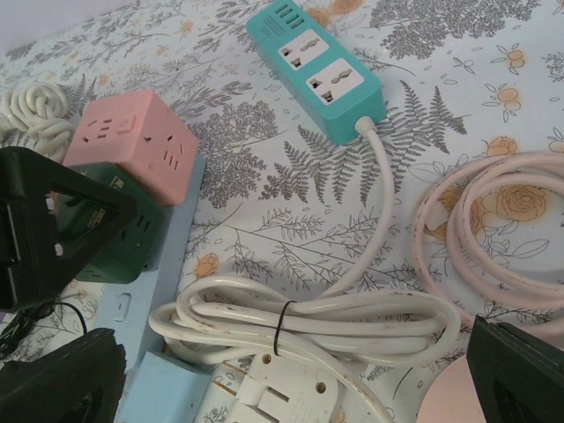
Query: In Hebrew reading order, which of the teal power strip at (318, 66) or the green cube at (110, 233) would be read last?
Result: The green cube.
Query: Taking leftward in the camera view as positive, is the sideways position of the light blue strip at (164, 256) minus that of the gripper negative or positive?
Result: Positive.
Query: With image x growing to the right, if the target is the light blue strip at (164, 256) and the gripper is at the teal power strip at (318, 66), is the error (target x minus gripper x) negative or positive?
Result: Negative.
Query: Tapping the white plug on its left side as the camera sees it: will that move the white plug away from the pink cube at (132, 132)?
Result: Yes.
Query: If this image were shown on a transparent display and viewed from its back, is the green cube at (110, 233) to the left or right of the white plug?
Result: Right.
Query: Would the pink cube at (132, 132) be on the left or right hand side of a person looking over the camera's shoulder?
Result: Left.
